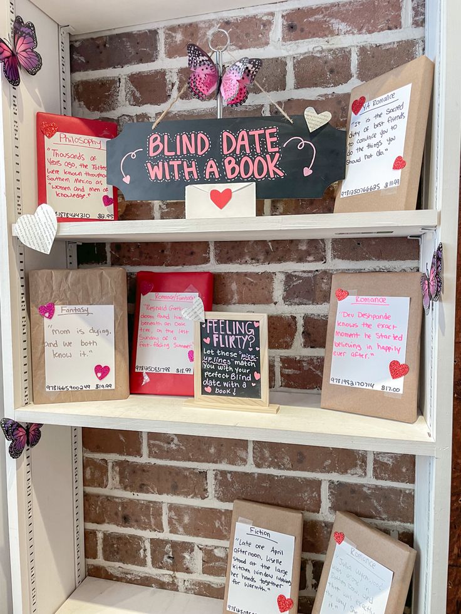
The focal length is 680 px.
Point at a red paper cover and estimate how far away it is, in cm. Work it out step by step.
Position in the image: (167, 286)
Endpoints: (155, 393), (178, 273)
Size in the image = √((178 - 155)² + (393 - 273)²) = 122 px
Real size ≈ 20.9 cm
Depth = focal length · real size / size in the image = 680 · 20.9 / 122 = 116.5 cm
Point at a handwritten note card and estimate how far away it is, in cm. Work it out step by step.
Position in the image: (377, 143)
Endpoints: (359, 193), (398, 88)
Size in the image = √((398 - 359)² + (193 - 88)²) = 112 px
Real size ≈ 16.1 cm
Depth = focal length · real size / size in the image = 680 · 16.1 / 112 = 97.8 cm
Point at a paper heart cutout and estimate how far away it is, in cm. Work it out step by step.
Position in the image: (37, 229)
Endpoints: (31, 248), (46, 204)
Size in the image = √((46 - 31)² + (248 - 204)²) = 46 px
Real size ≈ 7.0 cm
Depth = focal length · real size / size in the image = 680 · 7.0 / 46 = 103.5 cm
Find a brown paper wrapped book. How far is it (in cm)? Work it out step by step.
Position in the image: (79, 335)
Endpoints: (77, 270), (80, 400)
Size in the image = √((80 - 77)² + (400 - 270)²) = 130 px
Real size ≈ 21.0 cm
Depth = focal length · real size / size in the image = 680 · 21.0 / 130 = 109.8 cm
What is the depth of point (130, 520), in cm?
126.0
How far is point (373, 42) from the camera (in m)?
1.07
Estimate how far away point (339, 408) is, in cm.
102.9
